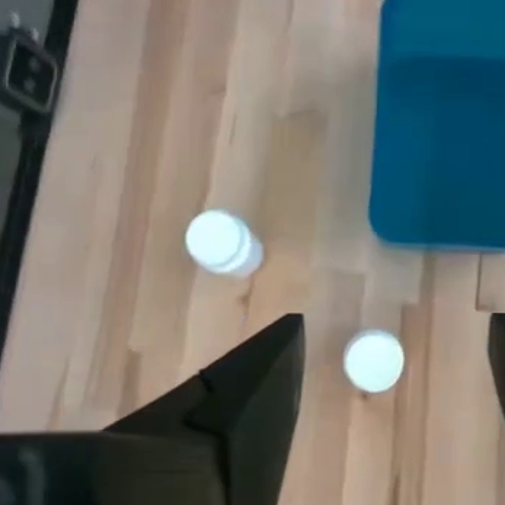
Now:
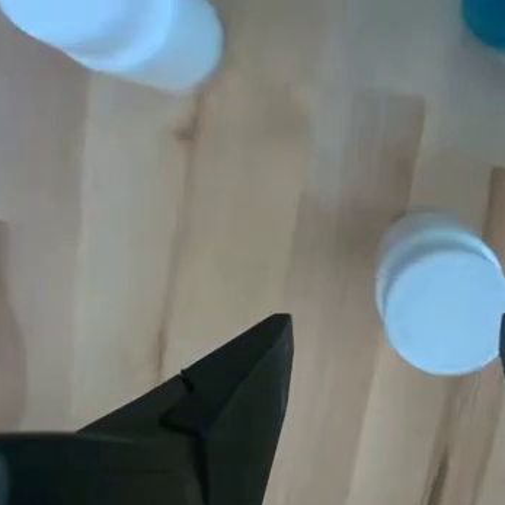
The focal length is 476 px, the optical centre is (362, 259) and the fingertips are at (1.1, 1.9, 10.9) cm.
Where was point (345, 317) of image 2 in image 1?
[331, 390]
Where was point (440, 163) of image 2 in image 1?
[375, 304]
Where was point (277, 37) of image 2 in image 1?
[290, 248]
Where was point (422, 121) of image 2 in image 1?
[364, 284]
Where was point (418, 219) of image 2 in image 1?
[365, 332]
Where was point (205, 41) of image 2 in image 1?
[256, 251]
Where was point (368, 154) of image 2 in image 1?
[338, 302]
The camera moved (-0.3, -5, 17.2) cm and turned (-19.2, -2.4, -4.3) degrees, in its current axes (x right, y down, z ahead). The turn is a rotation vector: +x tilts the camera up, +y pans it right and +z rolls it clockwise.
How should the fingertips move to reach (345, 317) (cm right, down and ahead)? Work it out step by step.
Same point in image 1: (331, 390)
Lens distortion: small
Corrected for the turn = (331, 390) rotated by (19.2, 2.4, 4.3) degrees = (348, 225)
Parallax in y = 225 - 317 = -92 px
Pixels from centre = 225 - 259 = -34 px
Depth = (focal length × move down - pixels from centre × move ahead) / parallax = (476 × (-5) - (-34) × 17.2) / (-92) = (-2380 - (-584.8)) / (-92) = -1795.2 / (-92) = 19.5 cm
Right of the camera = (x - centre x) × depth / focal length = (345 - 362) × 19.5 / 476 = -0.7 cm
Down from the camera = (y - centre y) × depth / focal length = (317 - 259) × 19.5 / 476 = 2.4 cm
Offset = (right, down, depth) - fingertips = (-0.7, 2.4, 19.5) - (1.1, 1.9, 10.9) = (-1.8, 0.5, 8.6) cm
If I closed now, would that point be between the fingertips? no
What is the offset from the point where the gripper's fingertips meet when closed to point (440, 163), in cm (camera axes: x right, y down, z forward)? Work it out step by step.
Same point in image 1: (375, 304)
Lens distortion: small
Corrected for the turn = (375, 304) rotated by (19.2, 2.4, 4.3) degrees = (398, 144)
Parallax in x = 398 - 440 = -42 px
Pixels from centre = 398 - 362 = 36 px
Depth = (focal length × move right - pixels from centre × move ahead) / parallax = (476 × (-0.3) - 36 × 17.2) / (-42) = (-142.8 - 619.2) / (-42) = -762 / (-42) = 18.1 cm
Right of the camera = (x - centre x) × depth / focal length = (440 - 362) × 18.1 / 476 = 3.0 cm
Down from the camera = (y - centre y) × depth / focal length = (163 - 259) × 18.1 / 476 = -3.7 cm
Offset = (right, down, depth) - fingertips = (3.0, -3.7, 18.1) - (1.1, 1.9, 10.9) = (1.9, -5.6, 7.2) cm
If I closed now, would that point be between the fingertips? no
